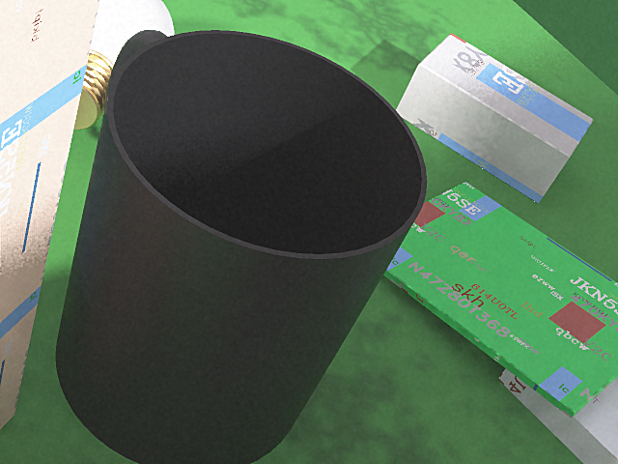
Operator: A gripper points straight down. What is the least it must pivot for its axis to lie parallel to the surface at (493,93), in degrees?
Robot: 90 degrees
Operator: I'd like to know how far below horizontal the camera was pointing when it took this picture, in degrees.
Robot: 42 degrees
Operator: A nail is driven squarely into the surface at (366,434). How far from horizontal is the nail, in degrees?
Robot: 90 degrees
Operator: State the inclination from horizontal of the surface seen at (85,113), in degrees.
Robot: 90 degrees
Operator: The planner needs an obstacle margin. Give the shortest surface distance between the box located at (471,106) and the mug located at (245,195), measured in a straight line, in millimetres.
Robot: 166 millimeters
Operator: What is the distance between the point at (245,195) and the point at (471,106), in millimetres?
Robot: 176 millimeters
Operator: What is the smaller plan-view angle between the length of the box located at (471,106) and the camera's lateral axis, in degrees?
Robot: 30 degrees
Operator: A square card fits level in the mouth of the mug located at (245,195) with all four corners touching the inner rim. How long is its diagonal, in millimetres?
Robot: 96 millimeters
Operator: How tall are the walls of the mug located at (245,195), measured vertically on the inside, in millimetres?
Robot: 112 millimeters
